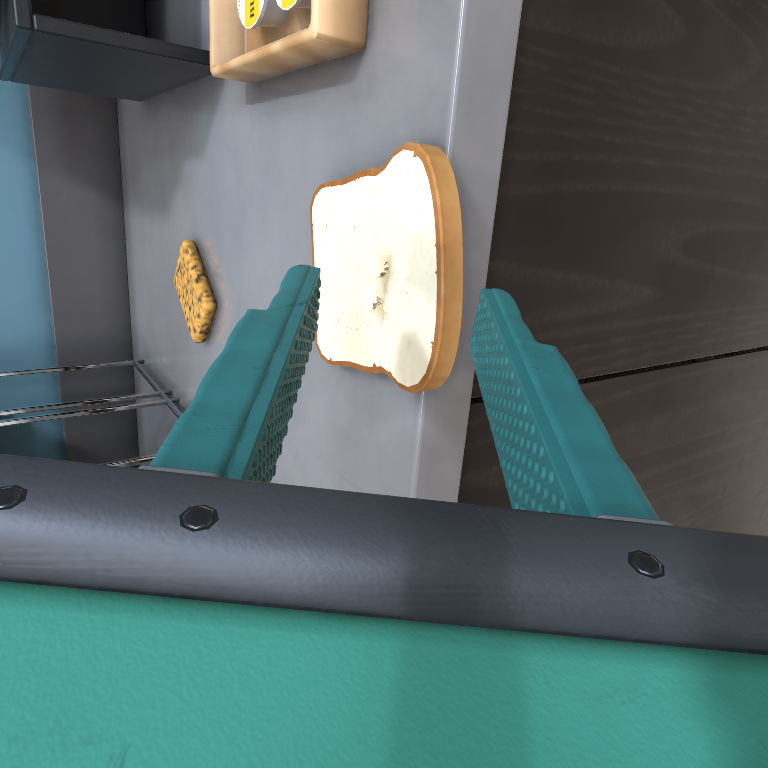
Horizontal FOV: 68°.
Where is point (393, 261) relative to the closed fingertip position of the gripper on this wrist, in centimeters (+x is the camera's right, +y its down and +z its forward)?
(0.0, -2.9, 5.7)

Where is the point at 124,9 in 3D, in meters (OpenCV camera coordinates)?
(-0.264, -0.381, 0.576)

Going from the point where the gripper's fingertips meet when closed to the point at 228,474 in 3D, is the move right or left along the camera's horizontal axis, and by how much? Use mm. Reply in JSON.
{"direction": "left", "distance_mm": 32}

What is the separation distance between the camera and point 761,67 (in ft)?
1.329

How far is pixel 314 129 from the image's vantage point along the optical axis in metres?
0.333

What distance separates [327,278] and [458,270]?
0.097 m

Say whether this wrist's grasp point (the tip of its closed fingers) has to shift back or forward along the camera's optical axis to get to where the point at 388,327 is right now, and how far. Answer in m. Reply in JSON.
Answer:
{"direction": "forward", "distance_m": 0.066}

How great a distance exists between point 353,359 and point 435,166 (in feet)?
0.357

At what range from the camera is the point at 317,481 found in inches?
15.14

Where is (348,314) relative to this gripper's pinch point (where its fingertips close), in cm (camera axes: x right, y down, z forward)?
(-2.4, -0.9, 9.5)

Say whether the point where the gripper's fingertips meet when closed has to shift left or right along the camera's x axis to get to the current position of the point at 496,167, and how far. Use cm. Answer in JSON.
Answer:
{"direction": "right", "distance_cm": 4.7}

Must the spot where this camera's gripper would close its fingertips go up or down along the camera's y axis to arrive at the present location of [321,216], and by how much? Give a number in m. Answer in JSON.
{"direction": "up", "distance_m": 0.065}

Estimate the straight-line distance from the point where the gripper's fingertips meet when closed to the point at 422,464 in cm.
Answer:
11.1

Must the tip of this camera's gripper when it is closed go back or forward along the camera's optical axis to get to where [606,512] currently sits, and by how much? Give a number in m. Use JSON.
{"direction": "back", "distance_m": 0.107}

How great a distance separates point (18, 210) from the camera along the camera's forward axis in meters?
0.731

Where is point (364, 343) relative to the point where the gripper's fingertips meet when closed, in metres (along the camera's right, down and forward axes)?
(-0.015, 0.007, 0.085)

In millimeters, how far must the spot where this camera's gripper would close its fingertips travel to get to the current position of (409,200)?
67

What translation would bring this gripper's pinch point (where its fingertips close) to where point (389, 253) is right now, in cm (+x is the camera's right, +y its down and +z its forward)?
(-0.2, -3.4, 5.9)

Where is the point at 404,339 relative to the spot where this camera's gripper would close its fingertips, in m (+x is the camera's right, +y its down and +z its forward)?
(0.005, 0.007, 0.056)

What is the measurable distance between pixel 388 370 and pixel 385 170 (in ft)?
0.304
